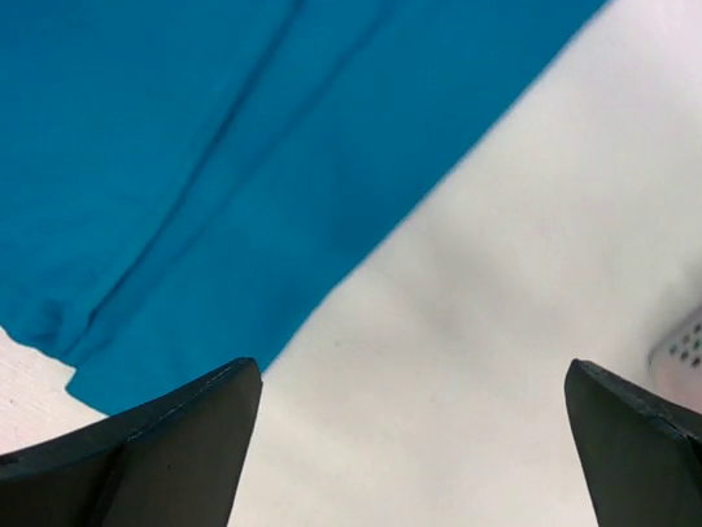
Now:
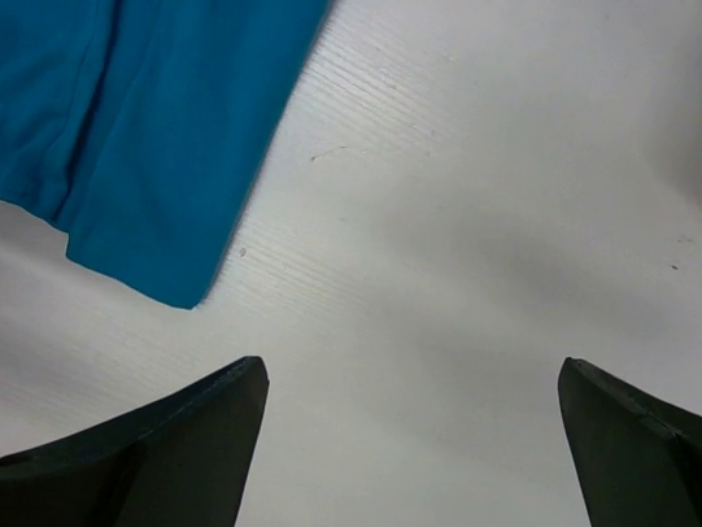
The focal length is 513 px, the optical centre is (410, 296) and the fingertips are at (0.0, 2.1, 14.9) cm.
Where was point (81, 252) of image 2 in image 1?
[84, 388]
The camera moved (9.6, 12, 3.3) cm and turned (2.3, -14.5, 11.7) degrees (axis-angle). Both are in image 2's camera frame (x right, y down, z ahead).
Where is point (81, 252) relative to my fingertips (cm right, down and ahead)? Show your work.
Same point in image 1: (84, 388)
Lens distortion: small
With the camera's turn undone = (84, 388) rotated by (-2.3, 14.5, -11.7) degrees = (265, 444)
Shift in y = 444 − 252 = 192 px
Pixels from centre = 444 − 296 = 148 px
Depth = (focal length × move down − pixels from centre × move ahead) ÷ shift = (513 × 12 − 148 × 3.3) ÷ 192 = (6156 − 488.4) ÷ 192 = 5667.6 ÷ 192 = 29.5 cm
Right of the camera ≈ -19.2 cm
Down from the camera ≈ -2.6 cm
Offset = (right, down, depth) − fingertips = (-19.2, -2.6, 29.5) − (0.0, 2.1, 14.9) = (-19.2, -4.7, 14.6) cm
Would closing now pinch that exact spot? no
